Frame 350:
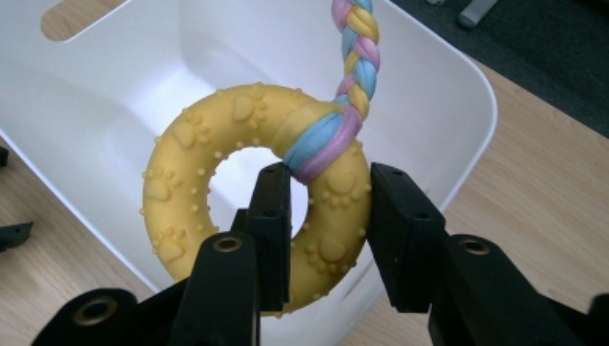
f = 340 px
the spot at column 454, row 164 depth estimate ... 190 mm
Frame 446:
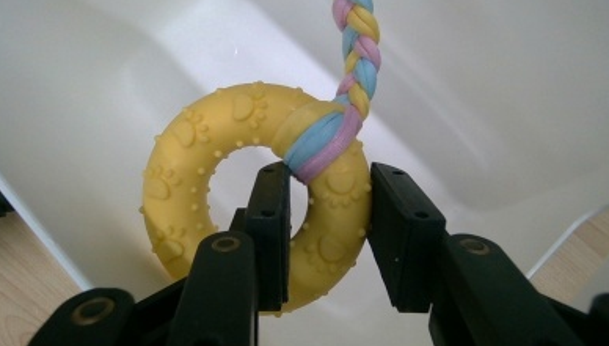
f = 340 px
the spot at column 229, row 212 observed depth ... 214 mm
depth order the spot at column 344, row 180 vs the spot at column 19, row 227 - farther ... the spot at column 19, row 227
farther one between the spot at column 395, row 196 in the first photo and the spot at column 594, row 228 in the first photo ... the spot at column 594, row 228 in the first photo
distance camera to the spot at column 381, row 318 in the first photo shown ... 268 mm
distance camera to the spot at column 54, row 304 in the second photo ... 210 mm
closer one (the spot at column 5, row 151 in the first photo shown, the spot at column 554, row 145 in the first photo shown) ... the spot at column 5, row 151 in the first photo shown
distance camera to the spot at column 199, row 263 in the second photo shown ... 64 mm
